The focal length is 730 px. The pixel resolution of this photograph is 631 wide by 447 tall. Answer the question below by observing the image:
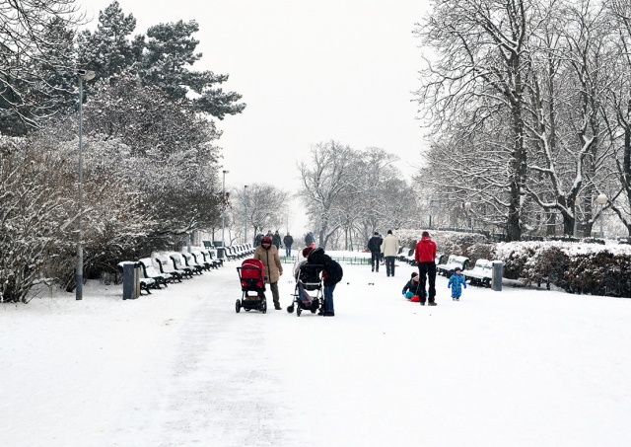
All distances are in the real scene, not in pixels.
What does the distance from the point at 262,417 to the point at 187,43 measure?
49.8 m

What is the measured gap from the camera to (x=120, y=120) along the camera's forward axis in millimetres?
40688

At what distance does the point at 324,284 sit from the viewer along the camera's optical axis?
50.8 ft

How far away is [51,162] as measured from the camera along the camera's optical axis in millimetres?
21594

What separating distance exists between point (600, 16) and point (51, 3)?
26.8 meters

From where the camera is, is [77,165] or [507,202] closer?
[77,165]

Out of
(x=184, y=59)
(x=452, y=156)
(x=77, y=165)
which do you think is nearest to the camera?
(x=77, y=165)

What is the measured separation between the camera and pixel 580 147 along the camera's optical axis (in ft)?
129

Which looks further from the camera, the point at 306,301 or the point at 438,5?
the point at 438,5

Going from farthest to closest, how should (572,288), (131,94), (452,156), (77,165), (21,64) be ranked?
(131,94), (452,156), (77,165), (572,288), (21,64)

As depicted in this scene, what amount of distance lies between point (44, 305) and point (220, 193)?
19.1 metres

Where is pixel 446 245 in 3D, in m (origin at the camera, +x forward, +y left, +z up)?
(37.69, -6.71, -1.11)

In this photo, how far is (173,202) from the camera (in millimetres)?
29656

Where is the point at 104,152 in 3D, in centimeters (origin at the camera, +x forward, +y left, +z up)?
(3356, 967, 325)

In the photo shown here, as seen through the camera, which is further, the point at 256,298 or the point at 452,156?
the point at 452,156

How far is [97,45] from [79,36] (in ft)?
21.8

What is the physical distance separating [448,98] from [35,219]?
19.0 meters

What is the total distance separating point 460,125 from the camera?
3078 centimetres

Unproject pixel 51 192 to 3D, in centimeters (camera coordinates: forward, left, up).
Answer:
(1733, 623, 72)

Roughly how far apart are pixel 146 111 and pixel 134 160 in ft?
20.9

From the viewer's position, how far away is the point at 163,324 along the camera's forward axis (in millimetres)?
13992

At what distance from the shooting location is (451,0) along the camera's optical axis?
3023 centimetres

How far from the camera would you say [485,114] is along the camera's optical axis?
32062 millimetres
